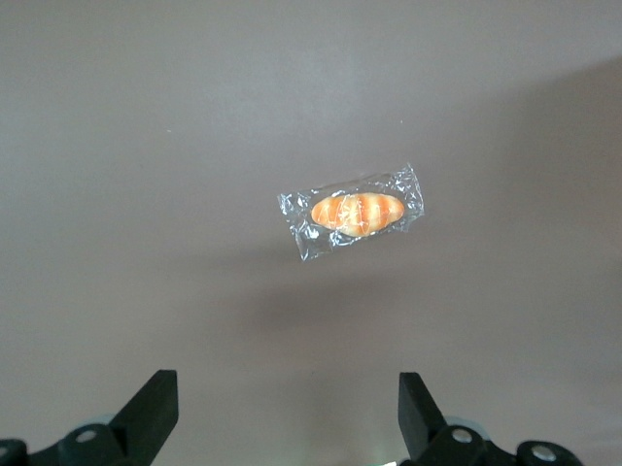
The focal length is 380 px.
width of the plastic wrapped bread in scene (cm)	9.0
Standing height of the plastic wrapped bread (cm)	2.4
